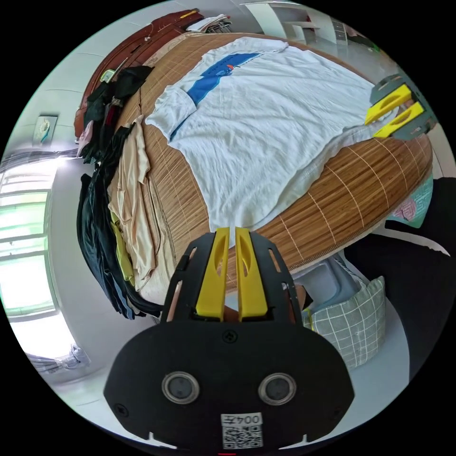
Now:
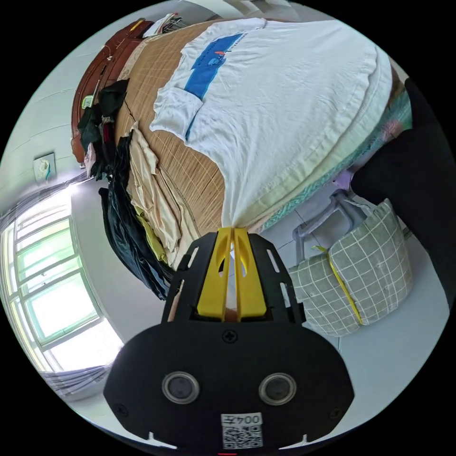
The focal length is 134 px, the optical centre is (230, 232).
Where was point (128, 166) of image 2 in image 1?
[117, 163]
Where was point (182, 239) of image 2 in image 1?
[156, 271]
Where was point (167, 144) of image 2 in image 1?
[165, 154]
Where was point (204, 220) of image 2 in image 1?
hidden
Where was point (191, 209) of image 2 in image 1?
[174, 242]
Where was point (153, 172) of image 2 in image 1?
[141, 180]
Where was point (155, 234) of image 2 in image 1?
[126, 249]
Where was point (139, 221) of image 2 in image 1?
[113, 229]
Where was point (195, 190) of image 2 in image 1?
[183, 222]
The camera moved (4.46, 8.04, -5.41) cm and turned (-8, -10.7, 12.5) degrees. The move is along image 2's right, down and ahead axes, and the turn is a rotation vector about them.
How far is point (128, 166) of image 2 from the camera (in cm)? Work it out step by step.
Same point in image 1: (117, 163)
Lens distortion: too large to triangulate
Depth by eye ≈ 55.9 cm
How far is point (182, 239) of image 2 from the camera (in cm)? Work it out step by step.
Same point in image 1: (156, 271)
Lens distortion: too large to triangulate
Depth by eye ≈ 48.5 cm
